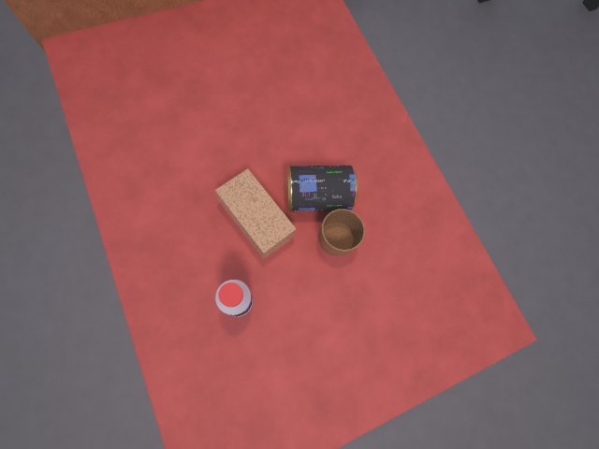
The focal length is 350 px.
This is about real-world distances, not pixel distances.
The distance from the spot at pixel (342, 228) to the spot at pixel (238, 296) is 23.3 centimetres.
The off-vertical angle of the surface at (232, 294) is 90°.
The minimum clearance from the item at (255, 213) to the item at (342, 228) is 3.8 centimetres.
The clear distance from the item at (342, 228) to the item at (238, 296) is 13.4 centimetres.
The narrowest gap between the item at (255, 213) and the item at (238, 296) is 5.4 centimetres.
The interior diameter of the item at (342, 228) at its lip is 6.3 centimetres.
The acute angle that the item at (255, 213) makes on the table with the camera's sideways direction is 51°.
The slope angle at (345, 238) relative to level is 0°.
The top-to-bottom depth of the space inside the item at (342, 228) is 5.4 centimetres.
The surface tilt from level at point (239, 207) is 0°.
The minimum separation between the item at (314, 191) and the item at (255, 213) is 1.4 centimetres.
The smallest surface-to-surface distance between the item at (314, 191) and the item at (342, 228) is 0.8 centimetres.
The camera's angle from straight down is 17°.
